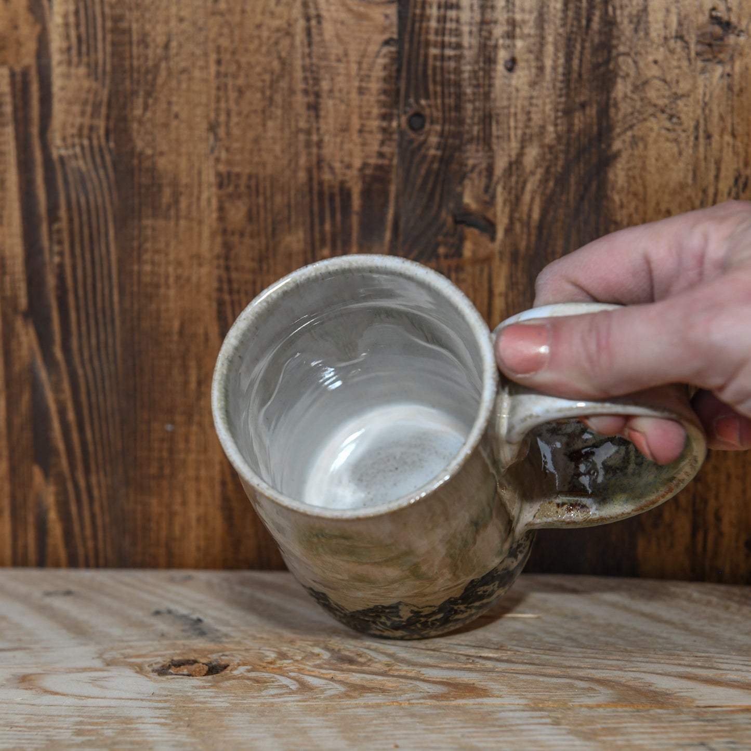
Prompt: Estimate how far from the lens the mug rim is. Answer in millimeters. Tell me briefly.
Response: Close to 343 mm.

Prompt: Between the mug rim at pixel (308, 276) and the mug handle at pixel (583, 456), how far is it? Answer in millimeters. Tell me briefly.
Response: Around 99 mm.

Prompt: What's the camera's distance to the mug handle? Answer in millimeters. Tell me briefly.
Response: Somewhere near 347 mm.

